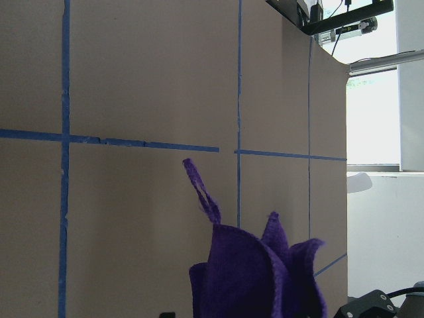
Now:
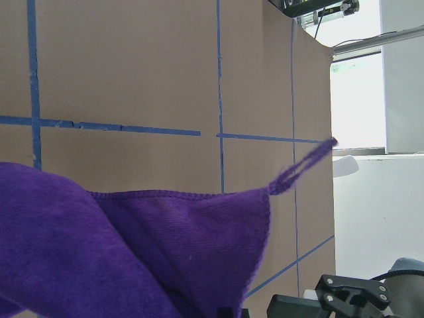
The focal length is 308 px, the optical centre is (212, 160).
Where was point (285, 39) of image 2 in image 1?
[303, 56]
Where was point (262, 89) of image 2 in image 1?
[279, 105]
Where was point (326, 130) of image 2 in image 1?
[342, 146]
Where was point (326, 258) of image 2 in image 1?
[339, 276]
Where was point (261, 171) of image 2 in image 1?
[276, 187]
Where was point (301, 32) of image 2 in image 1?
[319, 50]
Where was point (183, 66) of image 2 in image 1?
[205, 84]
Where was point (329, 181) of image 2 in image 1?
[343, 199]
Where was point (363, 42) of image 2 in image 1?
[380, 60]
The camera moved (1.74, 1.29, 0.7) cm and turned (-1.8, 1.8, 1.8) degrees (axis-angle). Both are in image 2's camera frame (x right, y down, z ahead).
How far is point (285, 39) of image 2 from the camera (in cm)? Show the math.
Same point in image 1: (303, 56)
Lens distortion: small
Without the rotation = (303, 56) rotated by (1.8, -1.8, -1.8) degrees = (290, 43)
Disparity in x = 290 - 285 = 5 px, too small to triangulate
Estimated depth ≈ 98.2 cm
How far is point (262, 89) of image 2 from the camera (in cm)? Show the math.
Same point in image 1: (279, 105)
Lens distortion: small
Without the rotation = (279, 105) rotated by (1.8, -1.8, -1.8) degrees = (267, 93)
Disparity in x = 267 - 262 = 5 px, too small to triangulate
Estimated depth ≈ 85.8 cm
